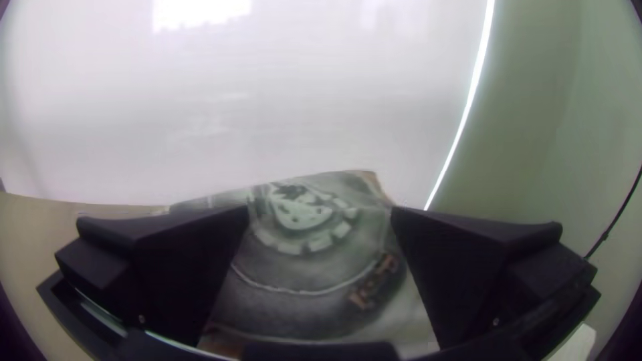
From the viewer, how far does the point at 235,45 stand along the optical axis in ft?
1.060

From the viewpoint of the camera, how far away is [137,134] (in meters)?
0.343

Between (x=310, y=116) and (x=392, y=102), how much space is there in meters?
0.172

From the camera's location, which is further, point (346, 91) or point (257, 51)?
point (346, 91)

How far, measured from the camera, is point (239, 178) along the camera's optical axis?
45.1 centimetres

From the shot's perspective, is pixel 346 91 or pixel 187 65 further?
pixel 346 91

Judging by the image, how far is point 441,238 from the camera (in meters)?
0.067

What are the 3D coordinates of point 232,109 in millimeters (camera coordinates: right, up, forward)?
(-157, 77, 379)

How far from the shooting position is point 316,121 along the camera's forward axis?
432mm

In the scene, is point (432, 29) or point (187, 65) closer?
point (187, 65)

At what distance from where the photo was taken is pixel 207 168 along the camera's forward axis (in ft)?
1.380

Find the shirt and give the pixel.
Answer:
(301, 271)

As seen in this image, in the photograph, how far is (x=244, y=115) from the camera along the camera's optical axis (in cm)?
39.1

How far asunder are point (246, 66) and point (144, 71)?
0.193m

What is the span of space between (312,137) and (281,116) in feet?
0.249

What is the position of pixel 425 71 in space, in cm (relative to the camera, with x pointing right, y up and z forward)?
(21.8, 17.1, 42.6)

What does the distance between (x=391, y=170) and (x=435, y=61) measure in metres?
0.284

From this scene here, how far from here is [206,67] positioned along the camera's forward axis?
0.328 m
